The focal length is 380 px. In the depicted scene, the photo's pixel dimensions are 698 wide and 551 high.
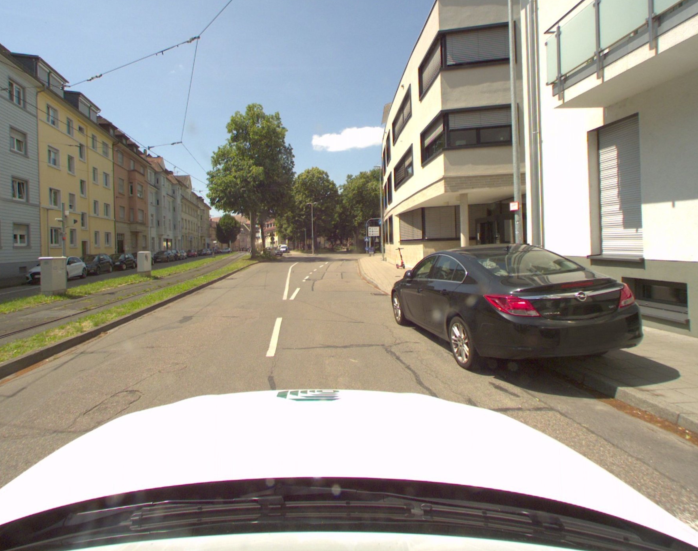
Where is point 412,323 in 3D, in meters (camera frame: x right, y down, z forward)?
(1.17, 0.90, 7.79)

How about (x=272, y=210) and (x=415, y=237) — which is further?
(x=272, y=210)

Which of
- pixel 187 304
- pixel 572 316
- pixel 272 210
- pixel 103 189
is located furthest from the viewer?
pixel 272 210

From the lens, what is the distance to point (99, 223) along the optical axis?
34.4 m

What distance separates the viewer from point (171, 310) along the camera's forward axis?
9.72 metres

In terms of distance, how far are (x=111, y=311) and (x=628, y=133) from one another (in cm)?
1137

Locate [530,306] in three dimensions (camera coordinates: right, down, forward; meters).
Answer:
(1.84, 0.30, 4.27)

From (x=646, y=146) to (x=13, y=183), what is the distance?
101 feet

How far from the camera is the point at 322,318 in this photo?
8.30m

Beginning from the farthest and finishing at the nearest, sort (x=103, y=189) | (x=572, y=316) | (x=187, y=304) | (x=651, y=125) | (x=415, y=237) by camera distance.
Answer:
(x=103, y=189)
(x=415, y=237)
(x=187, y=304)
(x=651, y=125)
(x=572, y=316)

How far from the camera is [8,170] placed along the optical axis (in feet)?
68.7

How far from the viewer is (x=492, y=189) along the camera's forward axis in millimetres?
14804

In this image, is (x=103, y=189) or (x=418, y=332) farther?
(x=103, y=189)

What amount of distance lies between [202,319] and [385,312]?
4161 millimetres

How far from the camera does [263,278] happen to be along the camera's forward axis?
19816mm

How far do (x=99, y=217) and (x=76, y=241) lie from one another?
5.37 meters

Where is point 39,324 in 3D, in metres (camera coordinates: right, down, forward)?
(-6.96, 1.10, 7.90)

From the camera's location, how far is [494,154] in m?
14.7

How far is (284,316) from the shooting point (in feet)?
27.9

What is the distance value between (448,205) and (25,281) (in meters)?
24.2

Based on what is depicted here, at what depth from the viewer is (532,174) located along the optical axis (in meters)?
9.42

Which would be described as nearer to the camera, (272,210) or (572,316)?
(572,316)

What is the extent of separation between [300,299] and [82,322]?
18.2ft
